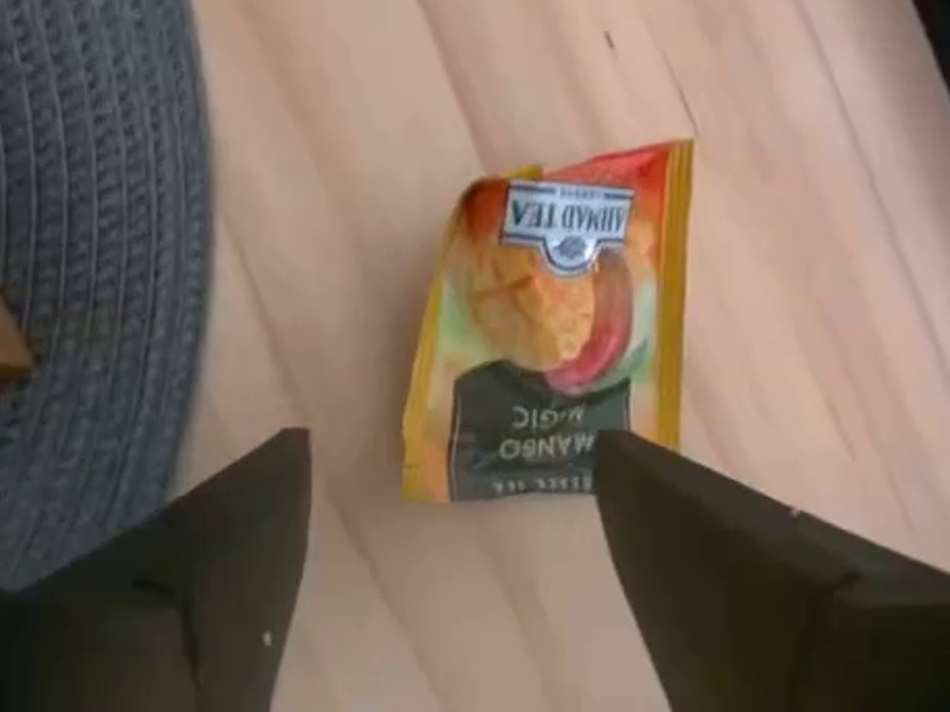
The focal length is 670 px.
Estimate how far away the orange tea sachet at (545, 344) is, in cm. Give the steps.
Actual span: about 6.4 cm
Opposite edges: (539, 492), (553, 170)
Apparent span = sqrt((553 - 539)^2 + (492 - 170)^2) = 322 px
Depth = focal length * actual span / apparent span = 670 * 6.4 / 322 = 13.3 cm
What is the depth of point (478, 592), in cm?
13.7
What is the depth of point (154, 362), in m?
0.125
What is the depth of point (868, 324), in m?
0.164
